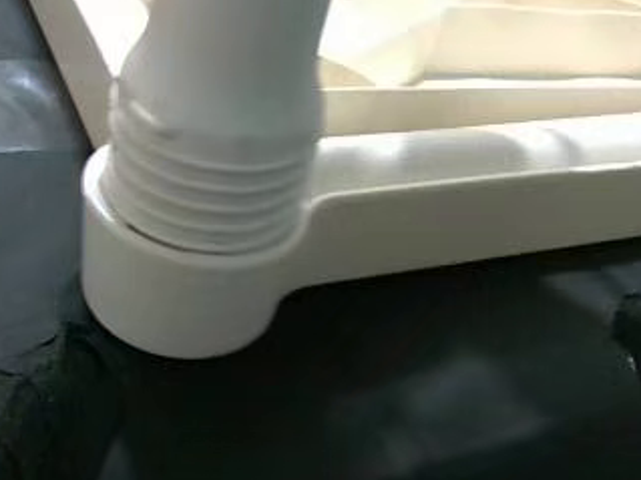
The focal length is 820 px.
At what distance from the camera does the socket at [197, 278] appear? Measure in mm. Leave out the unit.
175
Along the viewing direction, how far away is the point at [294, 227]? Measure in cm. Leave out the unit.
18.5
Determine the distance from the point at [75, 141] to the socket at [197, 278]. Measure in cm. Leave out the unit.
9.9
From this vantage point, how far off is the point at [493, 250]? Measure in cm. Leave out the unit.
24.9
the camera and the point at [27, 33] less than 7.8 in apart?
no
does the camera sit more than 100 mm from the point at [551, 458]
yes
